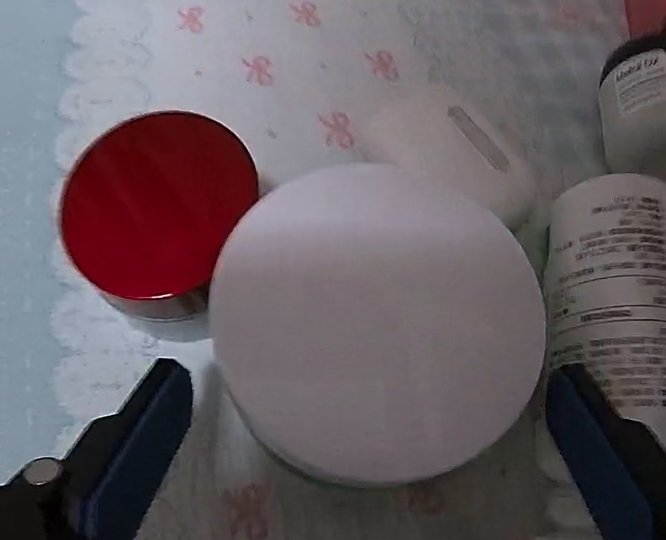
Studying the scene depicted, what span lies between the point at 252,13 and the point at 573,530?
203mm

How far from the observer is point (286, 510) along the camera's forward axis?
0.119 meters

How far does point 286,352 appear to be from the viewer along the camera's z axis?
97mm

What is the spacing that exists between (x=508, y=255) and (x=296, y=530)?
8.3cm

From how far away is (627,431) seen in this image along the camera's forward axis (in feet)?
0.260

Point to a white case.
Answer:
(459, 156)

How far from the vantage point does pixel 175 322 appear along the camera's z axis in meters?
0.128

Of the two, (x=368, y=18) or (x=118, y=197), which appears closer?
(x=118, y=197)

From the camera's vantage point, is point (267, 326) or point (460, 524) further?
point (460, 524)

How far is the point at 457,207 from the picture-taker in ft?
0.361

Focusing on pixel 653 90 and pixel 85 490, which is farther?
pixel 653 90

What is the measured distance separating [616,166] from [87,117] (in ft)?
0.620

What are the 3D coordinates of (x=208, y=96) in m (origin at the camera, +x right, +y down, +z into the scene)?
(-0.044, -0.059, 0.168)

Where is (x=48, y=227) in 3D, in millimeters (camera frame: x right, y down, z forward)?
(-91, -12, 147)

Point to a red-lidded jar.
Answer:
[158, 214]

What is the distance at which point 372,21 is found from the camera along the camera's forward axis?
0.609 feet

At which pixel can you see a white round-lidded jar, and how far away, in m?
[378,322], 0.100 m

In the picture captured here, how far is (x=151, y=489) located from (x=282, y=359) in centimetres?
3.8

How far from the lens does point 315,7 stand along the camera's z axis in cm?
18.6

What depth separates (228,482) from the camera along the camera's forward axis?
0.396 feet
